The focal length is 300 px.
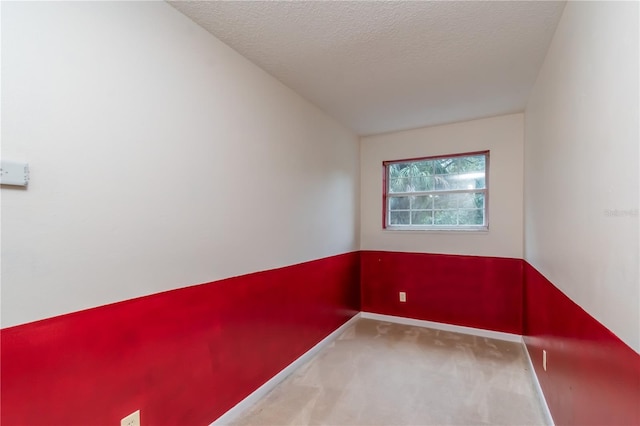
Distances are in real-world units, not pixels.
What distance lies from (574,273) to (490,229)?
6.49 ft

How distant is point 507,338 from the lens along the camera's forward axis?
10.3ft

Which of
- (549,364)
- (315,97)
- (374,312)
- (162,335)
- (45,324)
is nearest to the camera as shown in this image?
(45,324)

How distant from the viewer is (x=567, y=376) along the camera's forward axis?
4.93 feet

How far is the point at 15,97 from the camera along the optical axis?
1028 millimetres

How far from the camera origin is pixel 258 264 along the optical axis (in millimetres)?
2148

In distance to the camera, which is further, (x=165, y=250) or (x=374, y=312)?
(x=374, y=312)

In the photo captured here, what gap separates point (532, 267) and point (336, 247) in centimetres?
178

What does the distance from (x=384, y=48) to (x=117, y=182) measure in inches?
67.1

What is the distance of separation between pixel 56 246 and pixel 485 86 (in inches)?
116

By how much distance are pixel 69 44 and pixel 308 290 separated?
2.27m

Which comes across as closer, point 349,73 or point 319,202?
point 349,73

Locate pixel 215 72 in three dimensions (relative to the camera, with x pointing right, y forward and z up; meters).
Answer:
(-0.63, 1.82, 0.85)

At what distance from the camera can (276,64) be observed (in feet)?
6.98

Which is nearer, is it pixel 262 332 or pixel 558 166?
pixel 558 166

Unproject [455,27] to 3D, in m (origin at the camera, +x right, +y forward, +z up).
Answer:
(0.77, 1.71, 1.06)

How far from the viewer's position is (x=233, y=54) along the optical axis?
6.38 ft

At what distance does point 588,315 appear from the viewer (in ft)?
3.99

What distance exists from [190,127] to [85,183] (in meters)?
0.61

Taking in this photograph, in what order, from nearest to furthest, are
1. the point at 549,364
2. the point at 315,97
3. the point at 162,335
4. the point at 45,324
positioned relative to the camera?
the point at 45,324 → the point at 162,335 → the point at 549,364 → the point at 315,97

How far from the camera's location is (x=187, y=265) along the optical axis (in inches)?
64.3

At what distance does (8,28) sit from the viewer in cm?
101

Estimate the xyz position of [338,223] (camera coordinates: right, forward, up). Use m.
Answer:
(0.21, 3.34, -0.12)
